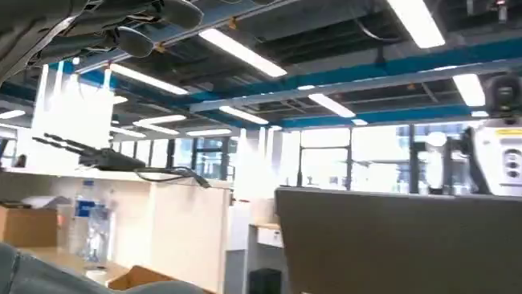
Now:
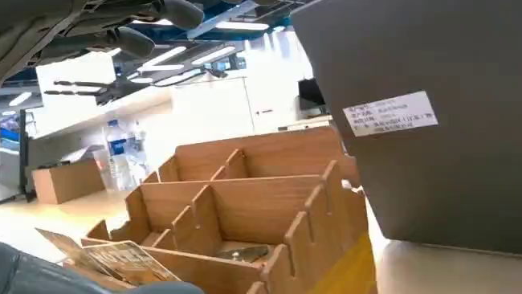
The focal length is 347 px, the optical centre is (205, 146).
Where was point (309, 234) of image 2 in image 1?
out of view
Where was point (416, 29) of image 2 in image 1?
[384, 254]
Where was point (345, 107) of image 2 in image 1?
[305, 291]
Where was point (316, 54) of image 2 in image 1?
[292, 230]
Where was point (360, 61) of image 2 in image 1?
[328, 257]
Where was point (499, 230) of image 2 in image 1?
out of view
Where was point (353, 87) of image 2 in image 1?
[317, 277]
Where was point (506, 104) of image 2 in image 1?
out of view
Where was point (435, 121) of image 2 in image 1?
out of view
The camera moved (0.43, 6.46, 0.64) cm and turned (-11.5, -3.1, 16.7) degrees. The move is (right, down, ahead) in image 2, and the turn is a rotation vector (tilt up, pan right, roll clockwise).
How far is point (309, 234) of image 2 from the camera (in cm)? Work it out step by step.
Same point in image 1: out of view, so can't triangulate
Estimated depth ≈ 19.8 cm
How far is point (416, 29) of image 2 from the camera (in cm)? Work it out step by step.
Same point in image 1: (384, 254)
Lens distortion: small
Corrected for the turn = (384, 254) rotated by (11.5, 3.1, -16.7) degrees = (417, 126)
Shift in y = 126 - 29 = 97 px
Pixels from centre = 126 - 146 = -20 px
Depth = (focal length * move down - pixels from centre * move ahead) / shift = (347 * 6.46 - (-20) * 0.64) / 97 = (2241.62 - (-12.8)) / 97 = 2254.42 / 97 = 23.2 cm
